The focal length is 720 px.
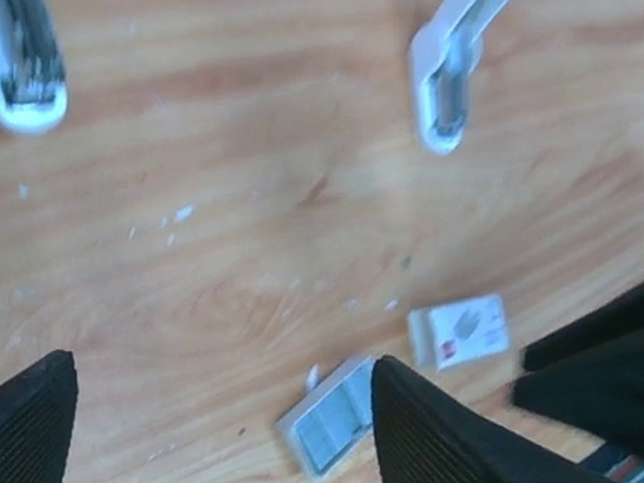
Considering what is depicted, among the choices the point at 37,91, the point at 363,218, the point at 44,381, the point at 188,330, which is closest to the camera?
the point at 44,381

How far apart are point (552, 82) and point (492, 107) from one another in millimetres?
66

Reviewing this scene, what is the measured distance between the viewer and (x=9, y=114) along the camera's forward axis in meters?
0.262

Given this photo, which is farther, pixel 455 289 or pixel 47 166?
pixel 455 289

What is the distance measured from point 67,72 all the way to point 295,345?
15.8cm

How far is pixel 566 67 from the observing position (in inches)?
19.83

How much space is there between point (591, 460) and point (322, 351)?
22.5 centimetres

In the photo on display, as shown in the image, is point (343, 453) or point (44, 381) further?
point (343, 453)

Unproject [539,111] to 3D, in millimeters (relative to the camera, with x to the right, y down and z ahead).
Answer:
(134, -81, 479)

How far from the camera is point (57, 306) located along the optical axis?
0.273 meters

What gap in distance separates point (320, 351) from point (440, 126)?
0.472 feet

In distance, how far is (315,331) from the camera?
35.0cm

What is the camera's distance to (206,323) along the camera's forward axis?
12.33 inches

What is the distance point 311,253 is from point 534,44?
23.2 centimetres

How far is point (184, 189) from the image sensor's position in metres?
0.315

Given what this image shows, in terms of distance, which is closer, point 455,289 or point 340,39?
point 340,39

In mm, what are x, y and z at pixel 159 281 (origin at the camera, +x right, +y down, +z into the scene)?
(-70, 17, 301)

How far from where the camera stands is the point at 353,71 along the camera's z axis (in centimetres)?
38.6

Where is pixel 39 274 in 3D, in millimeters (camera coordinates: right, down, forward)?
(-110, 13, 270)

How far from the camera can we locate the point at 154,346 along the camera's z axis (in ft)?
0.972

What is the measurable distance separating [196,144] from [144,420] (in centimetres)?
12.3

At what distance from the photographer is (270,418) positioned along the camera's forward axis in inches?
12.88

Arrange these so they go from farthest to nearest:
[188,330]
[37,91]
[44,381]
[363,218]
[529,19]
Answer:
[529,19] → [363,218] → [188,330] → [37,91] → [44,381]
